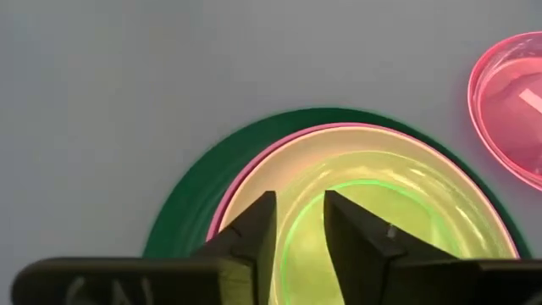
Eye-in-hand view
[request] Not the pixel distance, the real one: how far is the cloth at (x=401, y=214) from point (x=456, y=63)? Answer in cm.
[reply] can't see any cloth
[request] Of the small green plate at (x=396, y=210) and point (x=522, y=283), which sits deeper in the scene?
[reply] the small green plate at (x=396, y=210)
